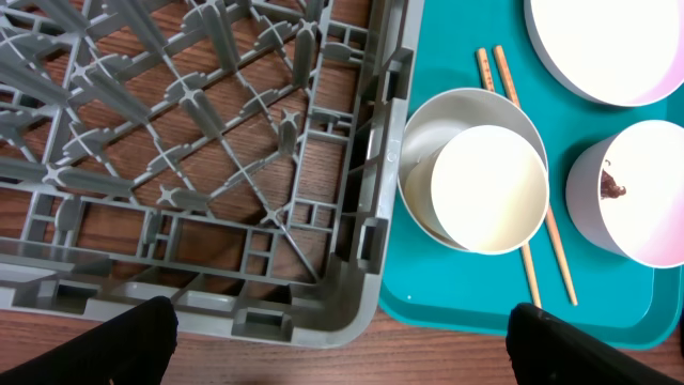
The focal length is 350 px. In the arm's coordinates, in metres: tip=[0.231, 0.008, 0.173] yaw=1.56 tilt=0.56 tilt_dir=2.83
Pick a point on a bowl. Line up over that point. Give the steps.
Bowl: pixel (627, 219)
Spot straight below the gripper: (300, 256)
Error right in the picture: about 0.290 m
Error up in the picture: about 0.029 m
Picture right, in the arm's axes = (cos(yaw), sin(yaw)) = (cos(1.56), sin(1.56)) = (0.011, 1.000)
Picture up, in the arm's axes = (-sin(yaw), cos(yaw)) = (-1.000, 0.011)
Move = error right * picture right + error up * picture up = 0.290 * (0.011, 1.000) + 0.029 * (-1.000, 0.011) = (-0.026, 0.290) m
New position = tip + move = (0.231, 0.008) + (-0.026, 0.290) = (0.205, 0.298) m
Length of the move = sqrt((-0.026)^2 + 0.290^2) = 0.291 m
Lined up before moving (within 0.02 m)? 0.291 >= 0.02, so no
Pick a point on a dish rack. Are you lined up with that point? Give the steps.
Dish rack: pixel (65, 278)
Spot straight below the gripper: (300, 256)
Error right in the picture: about -0.124 m
Error up in the picture: about -0.004 m
Picture right, in the arm's axes = (cos(yaw), sin(yaw)) = (cos(1.56), sin(1.56)) = (0.011, 1.000)
Picture up, in the arm's axes = (-sin(yaw), cos(yaw)) = (-1.000, 0.011)
Move = error right * picture right + error up * picture up = -0.124 * (0.011, 1.000) + (-0.004) * (-1.000, 0.011) = (0.003, -0.124) m
New position = tip + move = (0.231, 0.008) + (0.003, -0.124) = (0.234, -0.116) m
Length of the move = sqrt(0.003^2 + (-0.124)^2) = 0.124 m
Lined up (within 0.02 m)? 0.124 >= 0.02, so no
